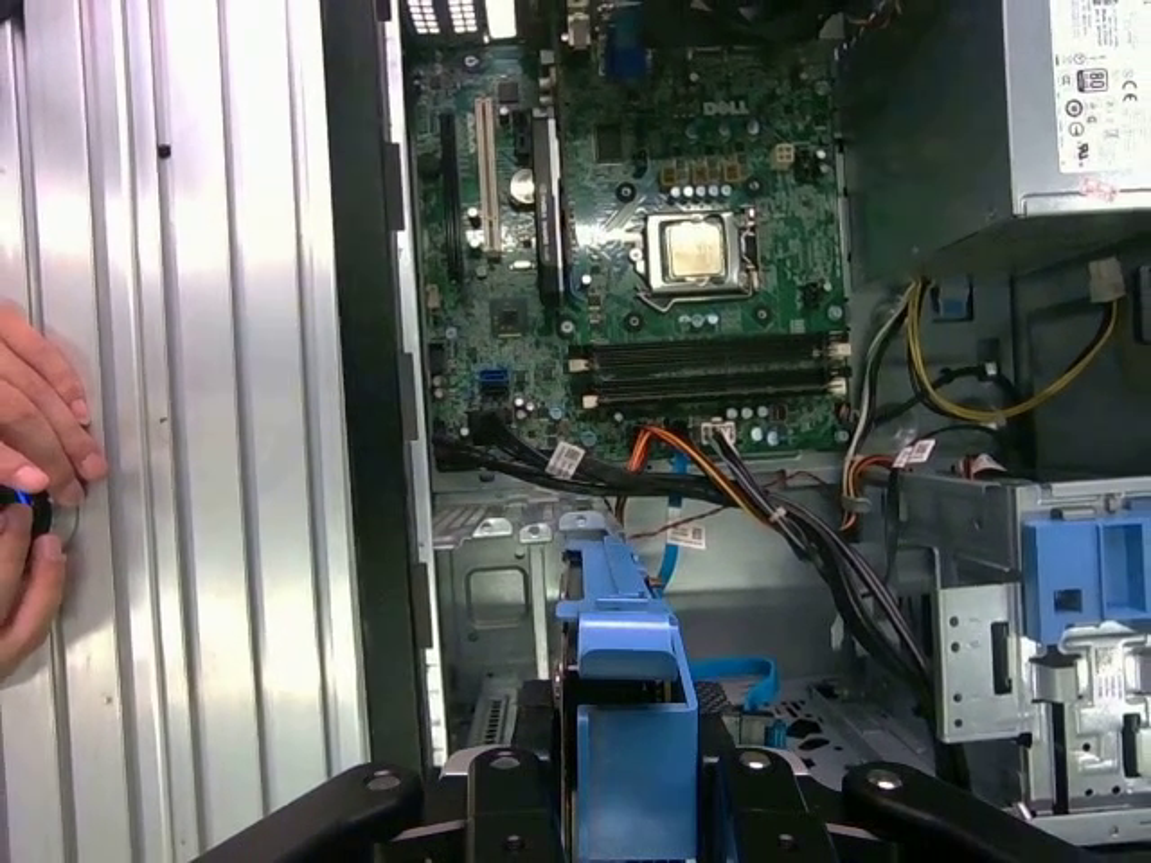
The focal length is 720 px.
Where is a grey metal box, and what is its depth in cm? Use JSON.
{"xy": [964, 94], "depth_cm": 30.4}
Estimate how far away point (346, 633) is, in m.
0.427
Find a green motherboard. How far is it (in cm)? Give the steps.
Location: (689, 313)
Endpoints: (624, 73), (635, 427)
Apparent size = √((635 - 624)² + (427 - 73)²) = 354 px
Actual size ≈ 20.8 cm
Distance = focal length · actual size / apparent size = 720 · 20.8 / 354 = 42.3 cm
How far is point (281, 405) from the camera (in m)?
0.427
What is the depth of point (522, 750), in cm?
11.7
